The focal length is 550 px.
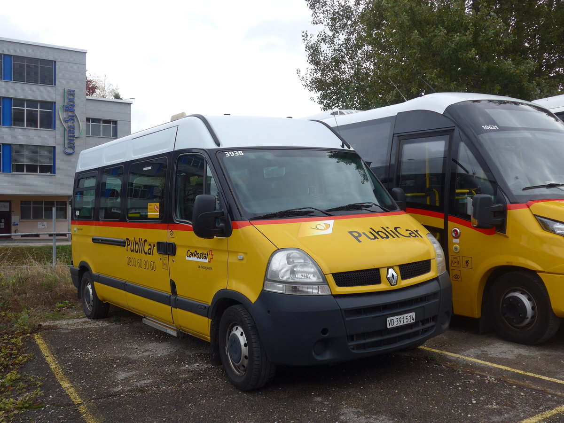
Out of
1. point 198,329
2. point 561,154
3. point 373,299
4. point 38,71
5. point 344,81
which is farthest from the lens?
point 38,71

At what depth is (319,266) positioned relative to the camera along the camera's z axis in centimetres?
432

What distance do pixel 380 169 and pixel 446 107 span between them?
1453 millimetres

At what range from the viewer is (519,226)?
5.73 meters

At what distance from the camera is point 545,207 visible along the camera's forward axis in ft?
18.4

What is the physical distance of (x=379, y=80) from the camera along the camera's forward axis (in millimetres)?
18438

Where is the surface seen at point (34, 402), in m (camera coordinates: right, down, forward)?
(-2.14, 1.65, 4.76)

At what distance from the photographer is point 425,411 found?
4145 mm

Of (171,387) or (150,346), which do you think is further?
(150,346)

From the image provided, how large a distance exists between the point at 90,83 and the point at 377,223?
5920 cm

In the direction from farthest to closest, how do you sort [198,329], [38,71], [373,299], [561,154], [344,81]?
[38,71], [344,81], [561,154], [198,329], [373,299]

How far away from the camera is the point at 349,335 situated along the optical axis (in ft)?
14.2

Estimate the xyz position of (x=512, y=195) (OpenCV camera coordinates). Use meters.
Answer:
(2.45, -0.17, 5.85)

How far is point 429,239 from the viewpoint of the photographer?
5188mm

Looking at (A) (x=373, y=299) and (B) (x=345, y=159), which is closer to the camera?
(A) (x=373, y=299)

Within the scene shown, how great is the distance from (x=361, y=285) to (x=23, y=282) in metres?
7.98

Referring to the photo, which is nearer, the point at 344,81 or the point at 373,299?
the point at 373,299

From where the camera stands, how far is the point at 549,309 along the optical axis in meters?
5.59

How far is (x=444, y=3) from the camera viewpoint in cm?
1678

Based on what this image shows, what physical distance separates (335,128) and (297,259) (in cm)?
525

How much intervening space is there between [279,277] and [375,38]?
1570 centimetres

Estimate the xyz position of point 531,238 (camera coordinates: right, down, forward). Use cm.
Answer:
(254, 28, 561)

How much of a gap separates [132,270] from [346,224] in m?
3.12
